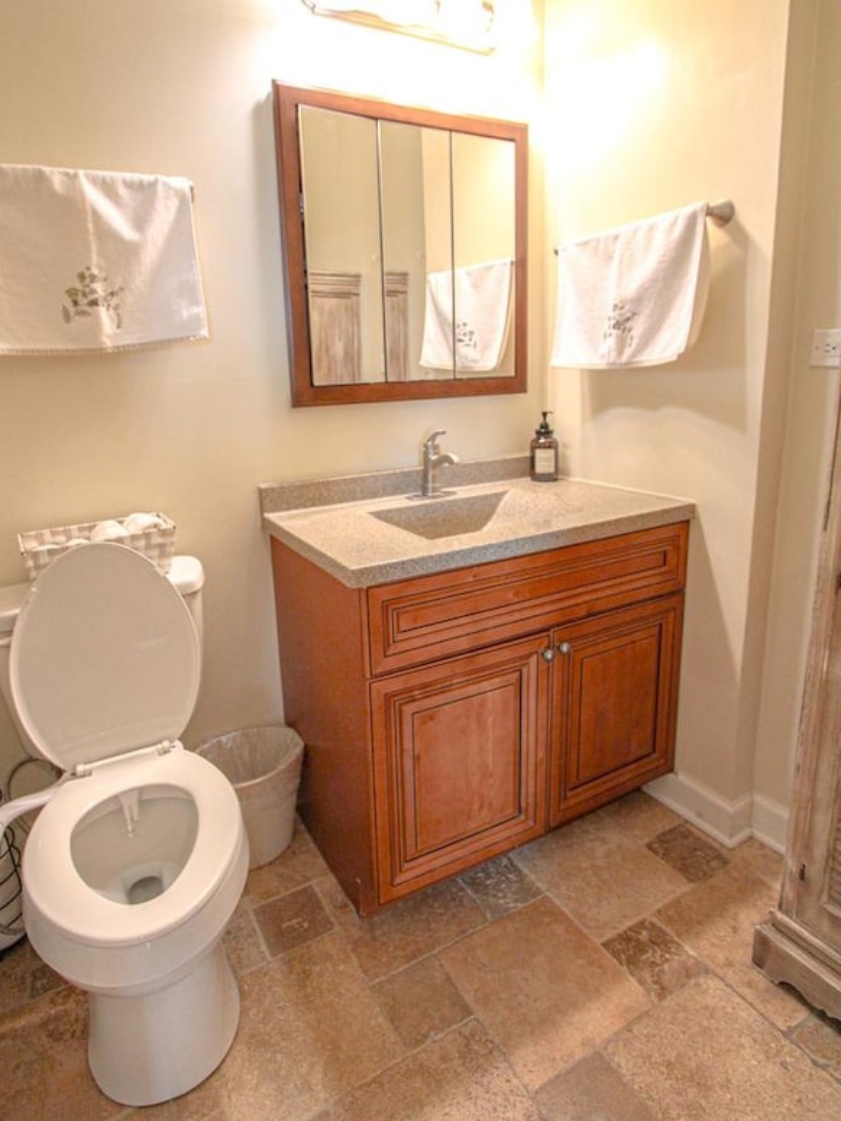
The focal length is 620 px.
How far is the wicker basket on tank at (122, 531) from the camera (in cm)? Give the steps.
Edges: (19, 550), (175, 541)
True size ≈ 35.7 cm
Size in the image = √((175 − 19)² + (550 − 541)²) = 156 px
Distance from the camera = focal length × true size / size in the image = 620 × 35.7 / 156 = 141.9 cm
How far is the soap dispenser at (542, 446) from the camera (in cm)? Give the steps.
Edges: (544, 411), (544, 482)
True size ≈ 22.7 cm
Size in the image = 482 − 411 = 71 px
Distance from the camera = focal length × true size / size in the image = 620 × 22.7 / 71 = 198.2 cm
